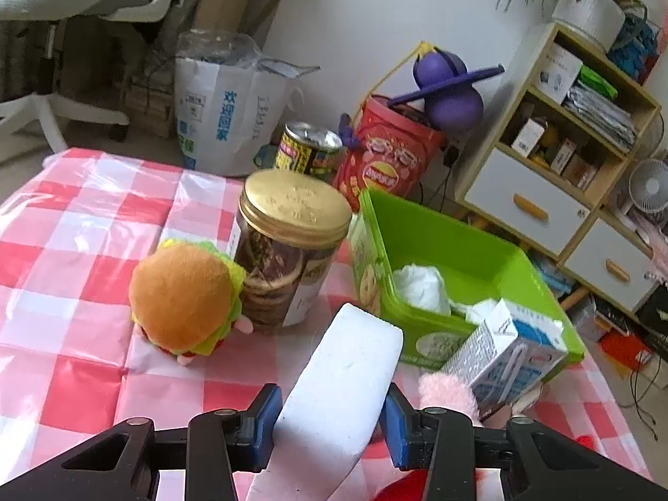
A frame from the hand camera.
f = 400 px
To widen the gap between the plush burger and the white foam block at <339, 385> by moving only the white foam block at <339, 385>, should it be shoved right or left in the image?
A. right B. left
A
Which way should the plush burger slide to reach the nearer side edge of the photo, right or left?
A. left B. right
A
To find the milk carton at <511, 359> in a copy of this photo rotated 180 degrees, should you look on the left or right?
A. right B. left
B
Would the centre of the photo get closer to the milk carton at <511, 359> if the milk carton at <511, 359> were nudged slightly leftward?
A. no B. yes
B
